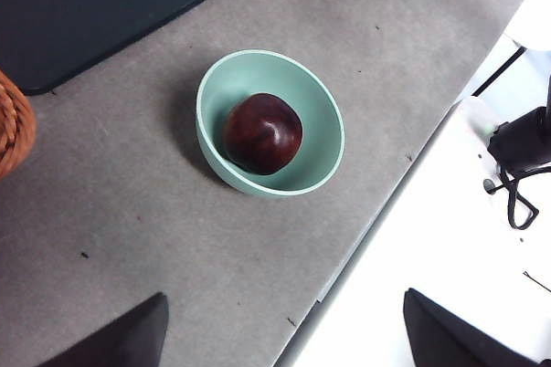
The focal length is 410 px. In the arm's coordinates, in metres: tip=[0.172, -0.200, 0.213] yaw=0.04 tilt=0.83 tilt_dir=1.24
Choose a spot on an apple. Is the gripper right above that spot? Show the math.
Apple: at (263, 129)
Spot straight below the gripper: (186, 347)
Error right in the picture ≈ 0.032 m
Error up in the picture ≈ 0.148 m
Picture right, in the arm's axes = (cos(yaw), sin(yaw)) = (cos(0.04), sin(0.04)) = (0.999, 0.040)
Picture up, in the arm's axes = (-sin(yaw), cos(yaw)) = (-0.040, 0.999)
Move = error right × picture right + error up × picture up = 0.032 × (0.999, 0.040) + 0.148 × (-0.040, 0.999) = (0.026, 0.149) m
New position = tip + move = (0.172, -0.200) + (0.026, 0.149) = (0.198, -0.051) m
Distance to move = √(0.026² + 0.149²) = 0.151 m
Lined up (within 0.02 m)? 0.151 ≥ 0.02, so no
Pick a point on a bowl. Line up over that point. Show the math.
Bowl: at (245, 73)
Spot straight below the gripper: (186, 347)
Error right in the picture ≈ 0.020 m
Error up in the picture ≈ 0.208 m
Picture right, in the arm's axes = (cos(yaw), sin(yaw)) = (cos(0.04), sin(0.04)) = (0.999, 0.040)
Picture up, in the arm's axes = (-sin(yaw), cos(yaw)) = (-0.040, 0.999)
Move = error right × picture right + error up × picture up = 0.020 × (0.999, 0.040) + 0.208 × (-0.040, 0.999) = (0.012, 0.209) m
New position = tip + move = (0.172, -0.200) + (0.012, 0.209) = (0.184, 0.009) m
Distance to move = √(0.012² + 0.209²) = 0.209 m
Lined up before moving (within 0.02 m)? 0.209 ≥ 0.02, so no
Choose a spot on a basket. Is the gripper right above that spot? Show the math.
Basket: at (11, 117)
Spot straight below the gripper: (186, 347)
Error right in the picture ≈ -0.117 m
Error up in the picture ≈ 0.112 m
Picture right, in the arm's axes = (cos(yaw), sin(yaw)) = (cos(0.04), sin(0.04)) = (0.999, 0.040)
Picture up, in the arm's axes = (-sin(yaw), cos(yaw)) = (-0.040, 0.999)
Move = error right × picture right + error up × picture up = -0.117 × (0.999, 0.040) + 0.112 × (-0.040, 0.999) = (-0.121, 0.107) m
New position = tip + move = (0.172, -0.200) + (-0.121, 0.107) = (0.051, -0.093) m
Distance to move = √((-0.121)² + 0.107²) = 0.162 m
Lined up (within 0.02 m)? 0.162 ≥ 0.02, so no
